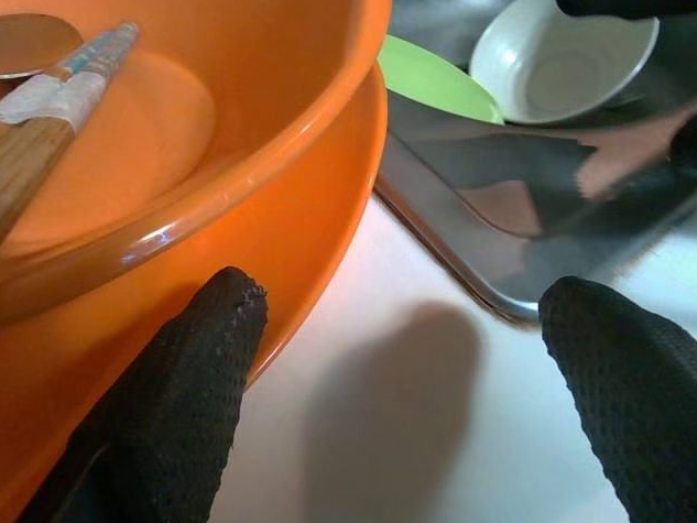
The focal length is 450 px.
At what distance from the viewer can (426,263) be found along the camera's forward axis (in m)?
0.133

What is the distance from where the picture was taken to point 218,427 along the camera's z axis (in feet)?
0.231

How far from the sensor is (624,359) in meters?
0.070

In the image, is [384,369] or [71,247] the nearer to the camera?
[71,247]

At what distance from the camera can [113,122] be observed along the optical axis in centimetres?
14.0

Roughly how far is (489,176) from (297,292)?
0.083m

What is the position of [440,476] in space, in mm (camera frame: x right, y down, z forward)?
(22, 50, 103)

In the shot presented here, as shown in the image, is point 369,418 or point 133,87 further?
point 133,87

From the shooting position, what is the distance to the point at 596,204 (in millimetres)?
144

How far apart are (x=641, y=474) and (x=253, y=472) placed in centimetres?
7.6

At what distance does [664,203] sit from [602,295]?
3.56 inches

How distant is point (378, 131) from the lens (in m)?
0.121

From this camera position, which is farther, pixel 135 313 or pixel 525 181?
pixel 525 181

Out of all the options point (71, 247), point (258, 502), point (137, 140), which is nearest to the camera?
point (71, 247)

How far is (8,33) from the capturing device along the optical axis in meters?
0.146

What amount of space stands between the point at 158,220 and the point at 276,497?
0.070 meters

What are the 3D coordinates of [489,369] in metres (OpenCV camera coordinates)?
(0.037, 0.029, 0.117)

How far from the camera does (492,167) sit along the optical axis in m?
0.151

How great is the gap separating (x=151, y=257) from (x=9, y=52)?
131 millimetres

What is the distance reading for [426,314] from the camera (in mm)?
124

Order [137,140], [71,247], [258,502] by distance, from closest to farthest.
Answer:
[71,247], [258,502], [137,140]

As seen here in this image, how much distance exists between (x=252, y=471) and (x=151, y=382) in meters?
0.050

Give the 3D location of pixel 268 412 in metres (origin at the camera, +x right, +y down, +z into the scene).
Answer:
(-0.019, 0.037, 0.107)
